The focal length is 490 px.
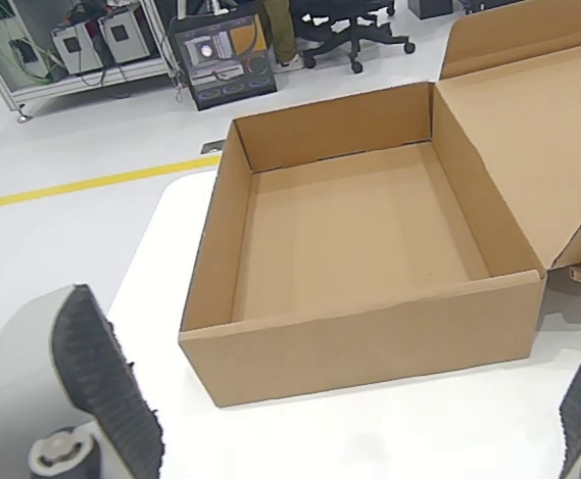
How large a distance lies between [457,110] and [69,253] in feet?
5.98

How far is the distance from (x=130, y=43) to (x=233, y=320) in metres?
3.27

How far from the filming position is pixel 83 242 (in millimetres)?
2009

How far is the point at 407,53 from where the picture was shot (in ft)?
9.82

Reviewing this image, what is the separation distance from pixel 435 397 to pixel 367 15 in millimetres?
3098

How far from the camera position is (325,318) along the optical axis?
264 mm

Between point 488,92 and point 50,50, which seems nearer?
point 488,92

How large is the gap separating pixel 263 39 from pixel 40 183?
4.508 ft

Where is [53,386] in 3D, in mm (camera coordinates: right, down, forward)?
(-40, 25, 83)

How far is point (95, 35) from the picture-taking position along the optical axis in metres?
3.23

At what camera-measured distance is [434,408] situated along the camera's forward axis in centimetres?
27.5

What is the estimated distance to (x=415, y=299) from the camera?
0.840 ft

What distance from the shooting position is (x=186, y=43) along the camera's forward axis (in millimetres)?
2795

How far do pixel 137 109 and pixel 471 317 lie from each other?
3.10 meters

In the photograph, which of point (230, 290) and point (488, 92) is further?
point (488, 92)

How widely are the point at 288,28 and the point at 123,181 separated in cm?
136.4

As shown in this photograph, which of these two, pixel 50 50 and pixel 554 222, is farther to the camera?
pixel 50 50

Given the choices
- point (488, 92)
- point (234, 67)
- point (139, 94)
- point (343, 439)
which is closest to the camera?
point (343, 439)

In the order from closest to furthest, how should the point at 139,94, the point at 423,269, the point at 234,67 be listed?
the point at 423,269 → the point at 234,67 → the point at 139,94

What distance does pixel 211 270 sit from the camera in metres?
0.36

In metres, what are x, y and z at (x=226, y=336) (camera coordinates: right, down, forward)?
(-0.036, 0.054, 0.272)

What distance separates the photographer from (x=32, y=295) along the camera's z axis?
1.79 m

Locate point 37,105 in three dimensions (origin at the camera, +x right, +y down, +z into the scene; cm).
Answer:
(-168.4, -88.2, 354.1)
